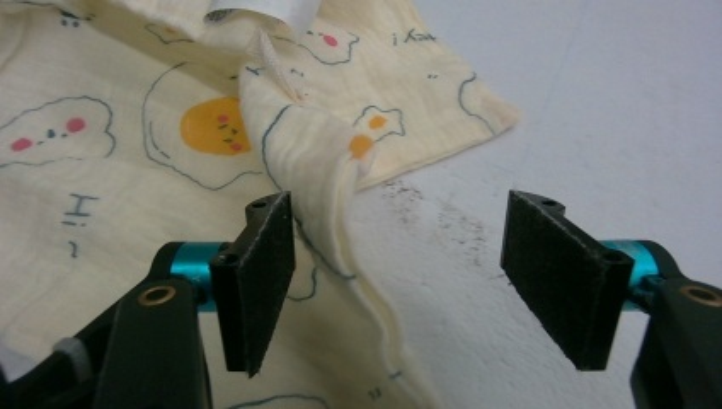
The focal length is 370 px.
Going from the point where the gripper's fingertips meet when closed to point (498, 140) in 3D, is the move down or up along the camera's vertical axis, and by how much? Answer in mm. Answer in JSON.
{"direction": "up", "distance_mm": 37}

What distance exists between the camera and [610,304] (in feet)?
0.220

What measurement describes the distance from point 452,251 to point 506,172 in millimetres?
51

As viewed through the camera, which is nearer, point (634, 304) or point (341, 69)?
point (634, 304)

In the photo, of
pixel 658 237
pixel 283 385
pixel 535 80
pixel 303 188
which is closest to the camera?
pixel 283 385

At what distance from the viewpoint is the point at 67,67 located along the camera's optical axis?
0.184 meters

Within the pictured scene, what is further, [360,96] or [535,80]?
[535,80]

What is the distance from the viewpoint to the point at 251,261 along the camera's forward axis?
72 millimetres

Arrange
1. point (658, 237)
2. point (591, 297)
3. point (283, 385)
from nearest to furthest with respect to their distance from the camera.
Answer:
point (591, 297) < point (283, 385) < point (658, 237)

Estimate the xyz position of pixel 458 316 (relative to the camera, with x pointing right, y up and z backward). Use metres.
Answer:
(0.034, -0.039, -0.130)

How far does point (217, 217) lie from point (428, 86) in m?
0.123

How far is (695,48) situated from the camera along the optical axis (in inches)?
9.12

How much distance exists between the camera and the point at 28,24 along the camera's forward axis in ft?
0.635

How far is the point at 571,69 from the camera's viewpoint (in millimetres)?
216

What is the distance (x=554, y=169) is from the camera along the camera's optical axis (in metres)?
0.170

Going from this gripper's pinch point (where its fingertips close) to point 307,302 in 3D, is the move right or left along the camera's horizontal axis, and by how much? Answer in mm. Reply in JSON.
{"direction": "left", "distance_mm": 24}

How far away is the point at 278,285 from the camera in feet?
0.279

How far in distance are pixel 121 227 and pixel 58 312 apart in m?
0.033

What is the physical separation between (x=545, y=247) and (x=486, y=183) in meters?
0.085

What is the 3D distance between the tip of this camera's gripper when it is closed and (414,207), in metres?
0.046

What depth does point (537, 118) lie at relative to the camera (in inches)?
7.49

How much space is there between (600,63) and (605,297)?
8.18 inches

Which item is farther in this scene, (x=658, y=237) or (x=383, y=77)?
(x=383, y=77)

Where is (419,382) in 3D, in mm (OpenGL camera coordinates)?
(17, -50, -103)

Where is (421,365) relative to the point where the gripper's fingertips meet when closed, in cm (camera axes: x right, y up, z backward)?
(1.0, -4.4, -0.3)

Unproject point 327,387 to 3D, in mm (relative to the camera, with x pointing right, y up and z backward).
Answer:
(-8, -47, -94)

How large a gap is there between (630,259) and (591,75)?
189 mm
